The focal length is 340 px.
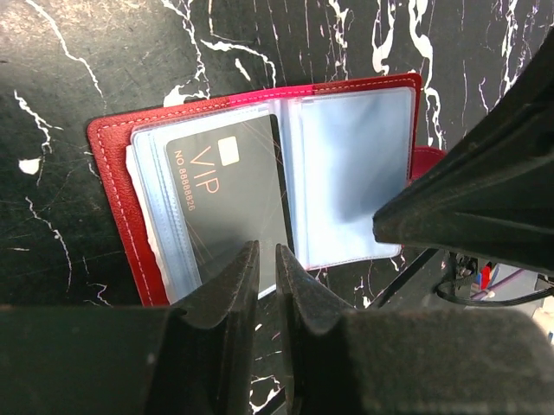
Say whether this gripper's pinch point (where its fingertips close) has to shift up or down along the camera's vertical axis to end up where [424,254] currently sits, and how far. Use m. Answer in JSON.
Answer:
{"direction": "down", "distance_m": 0.024}

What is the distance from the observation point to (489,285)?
1.449ft

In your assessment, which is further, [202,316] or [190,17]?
[190,17]

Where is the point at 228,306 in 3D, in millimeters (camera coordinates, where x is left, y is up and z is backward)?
(10, -22, -78)

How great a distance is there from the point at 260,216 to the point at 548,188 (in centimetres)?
11.7

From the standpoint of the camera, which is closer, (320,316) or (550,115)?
(320,316)

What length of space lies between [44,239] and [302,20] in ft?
0.479

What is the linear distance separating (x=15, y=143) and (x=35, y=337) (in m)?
0.102

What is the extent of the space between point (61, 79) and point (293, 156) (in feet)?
0.318

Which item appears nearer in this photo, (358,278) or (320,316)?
(320,316)

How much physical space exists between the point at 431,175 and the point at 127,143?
12.7cm

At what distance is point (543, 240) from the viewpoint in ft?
0.478

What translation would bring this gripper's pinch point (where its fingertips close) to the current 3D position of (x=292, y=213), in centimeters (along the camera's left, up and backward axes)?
(-1.3, 1.6, -2.5)

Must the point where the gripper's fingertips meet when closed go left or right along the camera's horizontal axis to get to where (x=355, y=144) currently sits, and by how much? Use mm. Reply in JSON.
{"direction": "right", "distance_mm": 44}

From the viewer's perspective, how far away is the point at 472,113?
0.957 feet

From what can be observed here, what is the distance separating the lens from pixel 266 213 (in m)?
0.165

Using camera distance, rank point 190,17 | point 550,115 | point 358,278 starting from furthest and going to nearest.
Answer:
point 358,278
point 190,17
point 550,115

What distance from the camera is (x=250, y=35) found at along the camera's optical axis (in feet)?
0.483

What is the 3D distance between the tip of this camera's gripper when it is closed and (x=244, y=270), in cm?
4.3

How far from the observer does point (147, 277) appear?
0.466ft

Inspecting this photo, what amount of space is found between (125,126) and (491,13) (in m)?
0.298

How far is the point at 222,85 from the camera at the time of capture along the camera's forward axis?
146 millimetres

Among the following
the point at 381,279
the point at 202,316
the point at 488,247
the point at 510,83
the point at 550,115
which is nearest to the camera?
the point at 202,316

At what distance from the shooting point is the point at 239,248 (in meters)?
0.160

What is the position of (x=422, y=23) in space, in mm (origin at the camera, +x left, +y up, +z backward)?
(-99, 121, -218)

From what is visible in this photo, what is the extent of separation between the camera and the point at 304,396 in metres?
0.069

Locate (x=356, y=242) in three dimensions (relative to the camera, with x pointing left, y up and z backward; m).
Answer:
(-0.048, -0.018, -0.191)
